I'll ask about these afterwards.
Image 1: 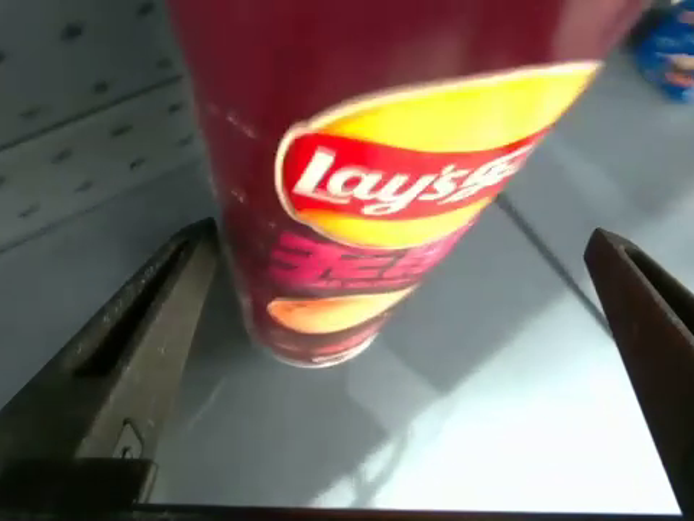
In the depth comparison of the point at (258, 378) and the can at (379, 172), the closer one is the can at (379, 172).
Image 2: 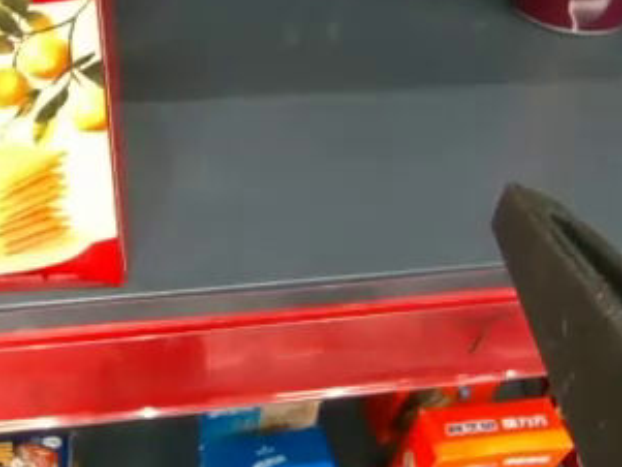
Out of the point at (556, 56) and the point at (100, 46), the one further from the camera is the point at (556, 56).
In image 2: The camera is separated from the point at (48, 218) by 0.209 m.
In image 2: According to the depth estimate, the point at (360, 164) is 0.319 m from the camera.
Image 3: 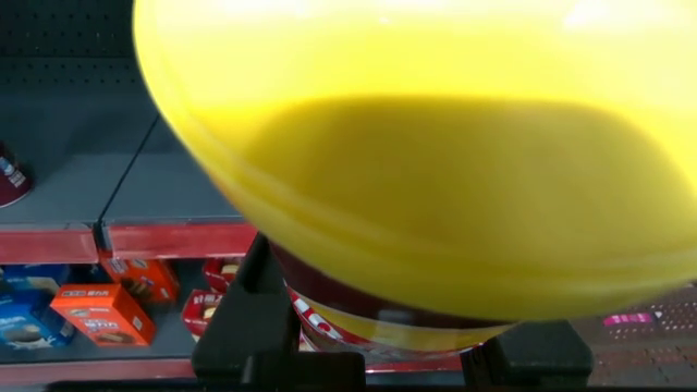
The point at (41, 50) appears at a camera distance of 0.546 m.
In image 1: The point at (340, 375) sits 0.212 m from the camera.
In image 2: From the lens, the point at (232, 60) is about 0.362 m away.
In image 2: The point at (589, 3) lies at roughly 0.414 m from the camera.
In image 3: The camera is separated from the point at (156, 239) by 0.412 m.
